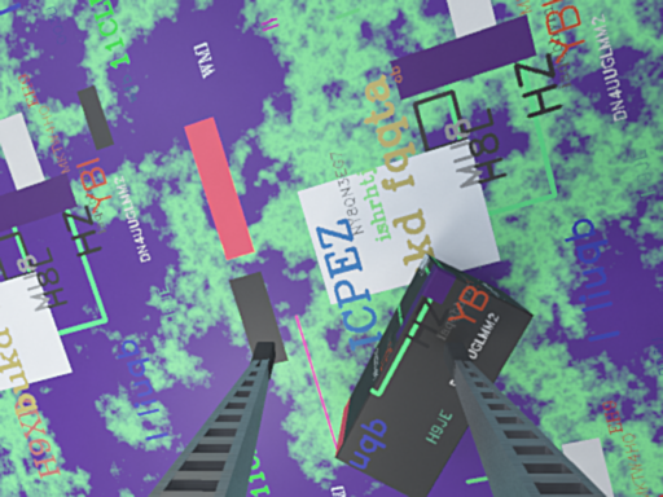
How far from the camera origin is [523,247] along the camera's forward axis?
22.2 cm

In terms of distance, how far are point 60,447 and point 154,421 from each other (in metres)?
0.072

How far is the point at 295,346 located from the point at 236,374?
42mm

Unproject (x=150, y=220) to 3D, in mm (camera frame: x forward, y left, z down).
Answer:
(247, 108, -17)

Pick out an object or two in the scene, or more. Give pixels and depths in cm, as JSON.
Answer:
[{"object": "box", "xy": [416, 379], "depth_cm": 18.9}]

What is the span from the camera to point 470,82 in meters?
0.216

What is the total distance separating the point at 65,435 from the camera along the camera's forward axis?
0.892 feet

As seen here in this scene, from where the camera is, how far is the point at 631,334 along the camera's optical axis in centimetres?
22.1

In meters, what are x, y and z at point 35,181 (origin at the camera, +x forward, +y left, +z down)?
(0.253, 0.181, -0.041)

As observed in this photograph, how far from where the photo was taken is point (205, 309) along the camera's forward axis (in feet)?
0.818

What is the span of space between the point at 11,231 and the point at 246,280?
0.507 feet

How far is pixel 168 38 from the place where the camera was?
0.761ft

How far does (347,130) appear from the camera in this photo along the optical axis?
0.742 ft

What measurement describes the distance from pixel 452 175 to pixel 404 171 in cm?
2.6

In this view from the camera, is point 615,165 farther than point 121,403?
No

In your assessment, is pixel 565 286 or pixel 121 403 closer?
pixel 565 286

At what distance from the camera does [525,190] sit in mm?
219
